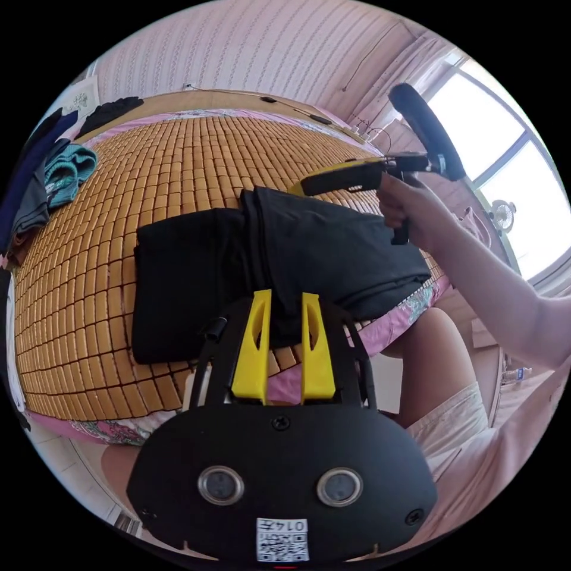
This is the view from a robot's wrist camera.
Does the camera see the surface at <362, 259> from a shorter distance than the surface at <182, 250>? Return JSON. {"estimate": false}
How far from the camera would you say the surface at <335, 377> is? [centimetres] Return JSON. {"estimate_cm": 6.6}
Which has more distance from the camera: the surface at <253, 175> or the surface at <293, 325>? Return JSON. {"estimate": "surface at <253, 175>"}
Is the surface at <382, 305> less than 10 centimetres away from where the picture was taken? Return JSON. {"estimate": false}
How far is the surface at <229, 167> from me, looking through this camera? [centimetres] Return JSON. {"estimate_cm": 31.3}
